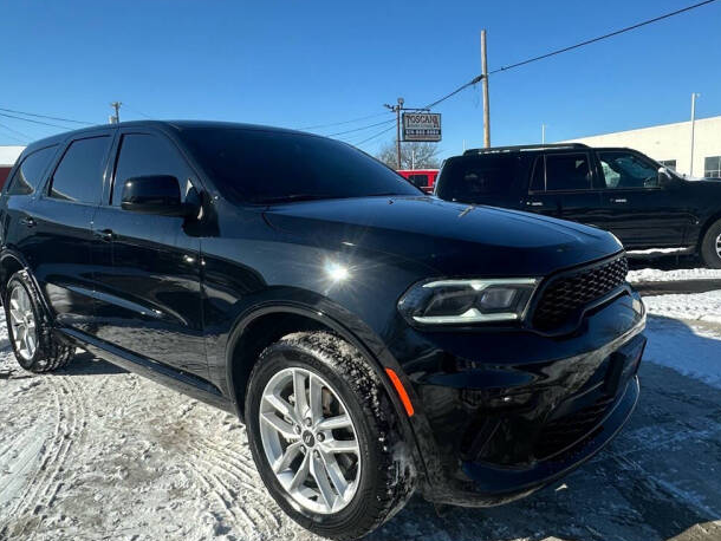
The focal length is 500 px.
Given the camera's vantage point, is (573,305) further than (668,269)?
No

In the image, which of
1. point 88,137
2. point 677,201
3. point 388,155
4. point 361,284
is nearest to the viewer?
point 361,284

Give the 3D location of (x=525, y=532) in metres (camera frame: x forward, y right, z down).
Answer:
(2.01, 0.67, 1.05)

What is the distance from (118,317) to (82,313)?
504 millimetres

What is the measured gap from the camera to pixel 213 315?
2360 millimetres

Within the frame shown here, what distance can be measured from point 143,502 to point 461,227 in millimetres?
1871

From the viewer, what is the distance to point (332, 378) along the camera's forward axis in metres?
1.87

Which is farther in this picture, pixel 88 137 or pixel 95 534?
pixel 88 137

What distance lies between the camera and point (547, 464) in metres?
1.77

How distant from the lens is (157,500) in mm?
2350

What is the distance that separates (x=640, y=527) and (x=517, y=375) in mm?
961

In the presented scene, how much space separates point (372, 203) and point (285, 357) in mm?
917

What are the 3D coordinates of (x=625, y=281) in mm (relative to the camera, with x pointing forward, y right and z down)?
(2479, 1347, 56)

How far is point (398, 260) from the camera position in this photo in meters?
1.82

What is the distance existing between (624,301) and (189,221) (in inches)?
81.7

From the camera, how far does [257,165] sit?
9.09ft

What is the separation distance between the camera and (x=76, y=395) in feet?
12.0

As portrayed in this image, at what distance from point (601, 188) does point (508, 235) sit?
5938 mm

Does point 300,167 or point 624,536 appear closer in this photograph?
point 624,536

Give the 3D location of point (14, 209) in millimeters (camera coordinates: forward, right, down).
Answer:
(4062, -2691, -480)

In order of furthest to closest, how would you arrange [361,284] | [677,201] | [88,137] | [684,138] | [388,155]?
[388,155]
[684,138]
[677,201]
[88,137]
[361,284]

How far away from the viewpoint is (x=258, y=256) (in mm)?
2160

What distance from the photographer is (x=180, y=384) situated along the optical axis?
2.66 meters
